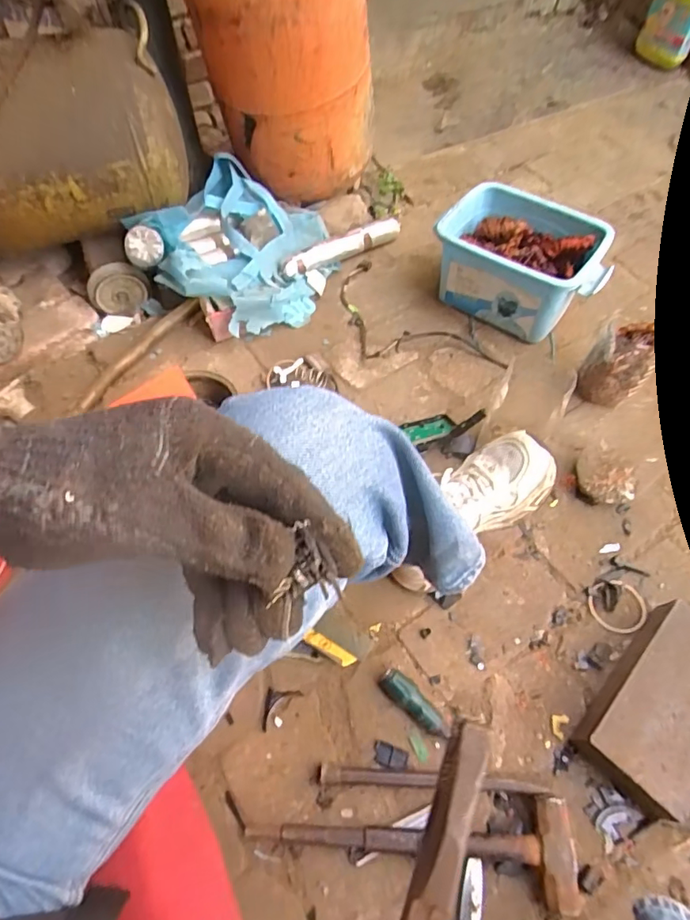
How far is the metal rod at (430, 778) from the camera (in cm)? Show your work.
Edge pixels: (316, 778), (545, 786)
True size ≈ 25.9 cm
Size in the image = √((545 - 316)² + (786 - 778)²) = 229 px
Focal length ≈ 530 px
Depth = focal length × true size / size in the image = 530 × 25.9 / 229 = 59.9 cm
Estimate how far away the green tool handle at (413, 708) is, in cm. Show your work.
Edge pixels: (383, 673), (448, 735)
True size ≈ 11.1 cm
Size in the image = √((448 - 383)² + (735 - 673)²) = 90 px
Depth = focal length × true size / size in the image = 530 × 11.1 / 90 = 65.4 cm
